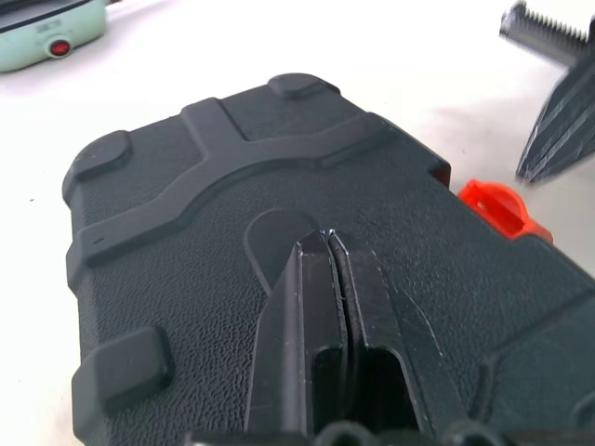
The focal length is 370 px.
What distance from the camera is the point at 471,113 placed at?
9.38 inches

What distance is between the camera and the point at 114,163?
152 millimetres

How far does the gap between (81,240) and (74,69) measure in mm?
312

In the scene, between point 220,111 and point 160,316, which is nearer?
point 160,316

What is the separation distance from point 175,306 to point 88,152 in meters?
0.098

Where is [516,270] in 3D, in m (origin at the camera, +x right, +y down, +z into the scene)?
(0.062, 0.013, 0.102)

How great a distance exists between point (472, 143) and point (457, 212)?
0.121 m

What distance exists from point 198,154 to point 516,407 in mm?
133

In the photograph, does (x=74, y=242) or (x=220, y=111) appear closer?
(x=74, y=242)

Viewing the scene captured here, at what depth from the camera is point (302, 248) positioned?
81 mm

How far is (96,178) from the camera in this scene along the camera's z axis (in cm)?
15.1

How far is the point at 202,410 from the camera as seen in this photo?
0.279ft

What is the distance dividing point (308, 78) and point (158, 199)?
0.096m

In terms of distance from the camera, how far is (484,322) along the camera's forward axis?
0.093m

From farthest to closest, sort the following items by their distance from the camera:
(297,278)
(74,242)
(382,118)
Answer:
(382,118) → (74,242) → (297,278)

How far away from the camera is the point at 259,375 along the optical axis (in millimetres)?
55

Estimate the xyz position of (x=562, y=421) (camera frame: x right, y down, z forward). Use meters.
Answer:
(0.058, 0.043, 0.079)

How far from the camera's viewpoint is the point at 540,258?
0.339ft

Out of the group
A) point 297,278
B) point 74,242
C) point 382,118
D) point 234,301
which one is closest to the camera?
point 297,278

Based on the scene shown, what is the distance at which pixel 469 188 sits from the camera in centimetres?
14.0

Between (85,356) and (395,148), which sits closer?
(85,356)

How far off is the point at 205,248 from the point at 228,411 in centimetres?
4.9

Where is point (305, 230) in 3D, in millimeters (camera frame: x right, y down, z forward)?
(3, 2, 113)
